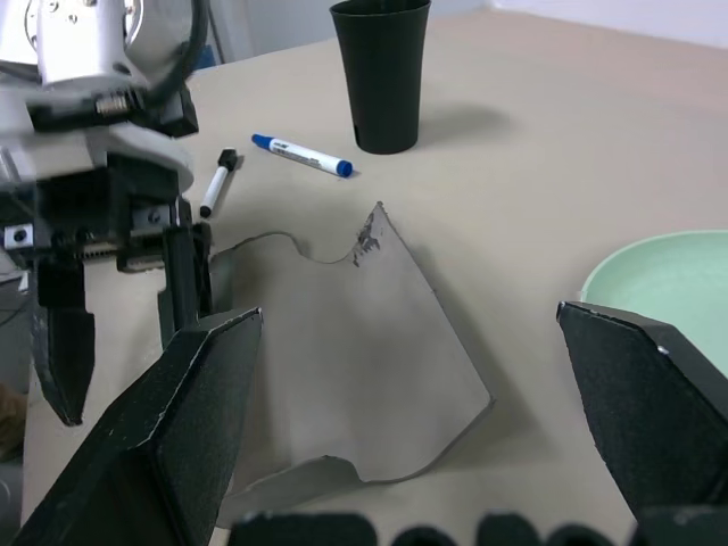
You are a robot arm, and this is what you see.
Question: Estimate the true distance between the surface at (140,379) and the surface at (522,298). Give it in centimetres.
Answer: approx 21.8 centimetres

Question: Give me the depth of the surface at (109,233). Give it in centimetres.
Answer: Looks like 17.3 centimetres.

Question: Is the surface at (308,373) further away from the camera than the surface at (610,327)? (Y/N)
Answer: Y

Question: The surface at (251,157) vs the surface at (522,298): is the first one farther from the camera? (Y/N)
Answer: Y

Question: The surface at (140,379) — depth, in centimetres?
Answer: It's 6.9 centimetres away.

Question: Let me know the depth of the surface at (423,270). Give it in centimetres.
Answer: The depth is 26.8 centimetres.

